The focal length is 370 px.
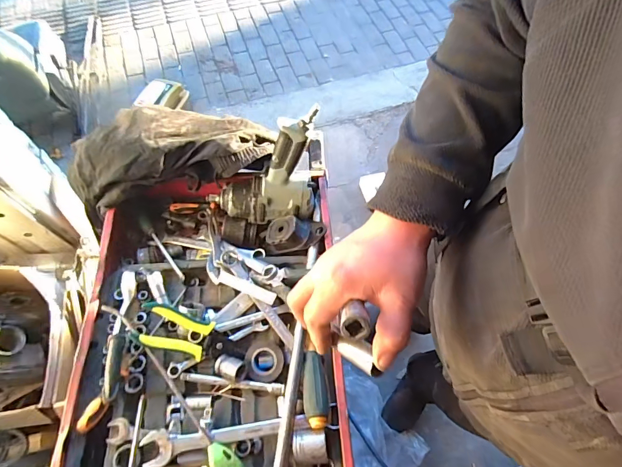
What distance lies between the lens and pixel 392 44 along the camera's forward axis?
2.203 metres

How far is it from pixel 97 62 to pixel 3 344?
159.6cm

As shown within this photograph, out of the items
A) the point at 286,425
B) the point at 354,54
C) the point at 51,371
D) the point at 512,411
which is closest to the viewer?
the point at 512,411

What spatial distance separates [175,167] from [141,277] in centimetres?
18.4

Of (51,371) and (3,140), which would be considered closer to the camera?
(51,371)

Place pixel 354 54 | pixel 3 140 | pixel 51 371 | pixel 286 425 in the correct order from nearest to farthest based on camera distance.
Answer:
pixel 286 425 < pixel 51 371 < pixel 3 140 < pixel 354 54

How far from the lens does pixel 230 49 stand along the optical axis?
7.028ft

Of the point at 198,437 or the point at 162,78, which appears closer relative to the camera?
the point at 198,437

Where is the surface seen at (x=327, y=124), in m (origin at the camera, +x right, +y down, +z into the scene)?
(0.081, -0.530, 1.823)

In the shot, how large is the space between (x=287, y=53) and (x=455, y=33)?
79.53 inches

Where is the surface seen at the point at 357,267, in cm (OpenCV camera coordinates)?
(4.1, 3.0, 33.0)

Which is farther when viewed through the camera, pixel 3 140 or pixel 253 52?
pixel 253 52

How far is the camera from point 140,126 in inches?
23.67

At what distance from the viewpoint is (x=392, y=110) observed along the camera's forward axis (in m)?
1.826

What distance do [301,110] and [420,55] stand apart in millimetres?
791

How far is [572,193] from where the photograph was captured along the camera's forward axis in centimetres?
18.9

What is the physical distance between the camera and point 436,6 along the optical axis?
7.820 feet

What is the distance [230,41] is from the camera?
7.106 feet

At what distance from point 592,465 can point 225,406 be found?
16.66 inches

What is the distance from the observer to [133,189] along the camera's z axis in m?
0.622

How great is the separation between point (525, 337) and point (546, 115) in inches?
6.65

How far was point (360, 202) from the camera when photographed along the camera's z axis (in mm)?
1527

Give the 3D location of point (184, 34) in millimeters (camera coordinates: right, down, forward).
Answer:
(-721, -1137, 2137)
